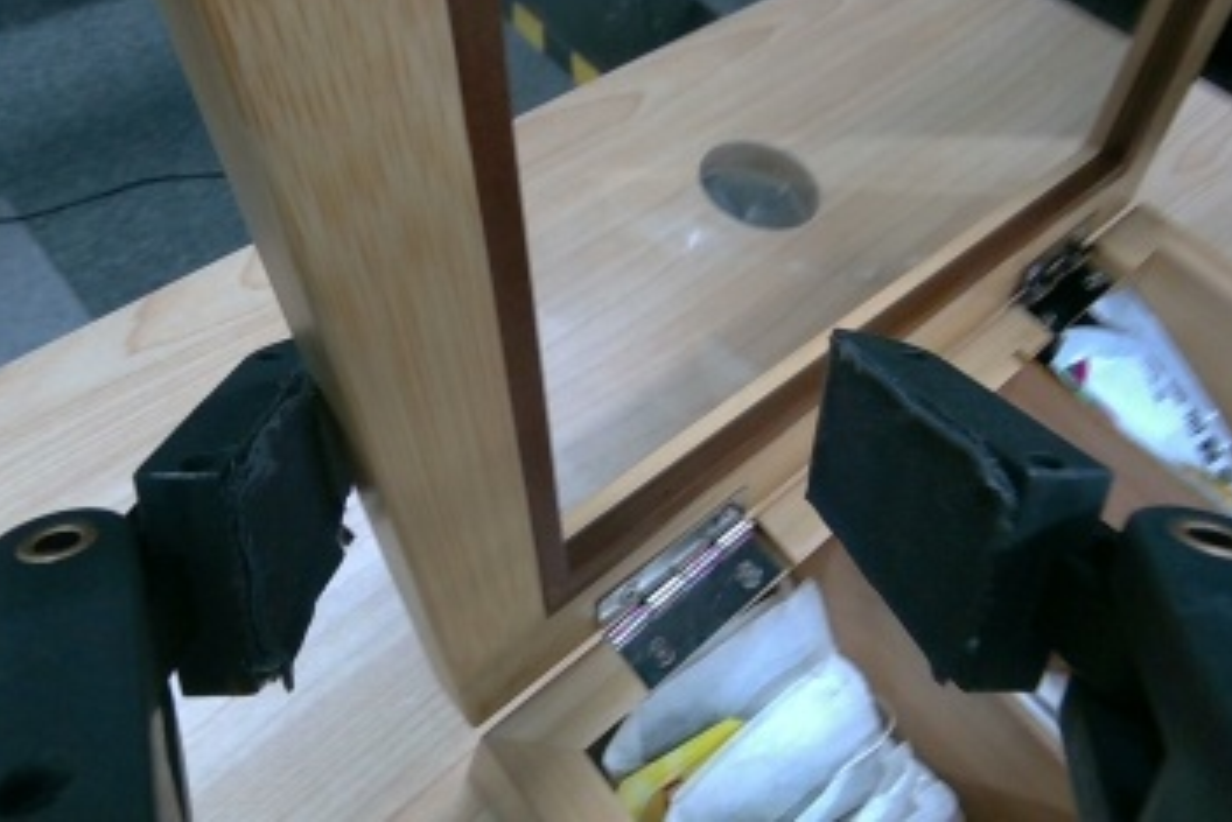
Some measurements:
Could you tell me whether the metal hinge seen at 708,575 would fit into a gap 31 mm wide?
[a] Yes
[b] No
a
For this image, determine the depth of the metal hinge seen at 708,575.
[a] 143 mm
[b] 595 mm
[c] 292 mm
a
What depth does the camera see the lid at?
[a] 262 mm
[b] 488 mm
a
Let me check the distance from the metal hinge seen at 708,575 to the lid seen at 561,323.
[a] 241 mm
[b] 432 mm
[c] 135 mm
c
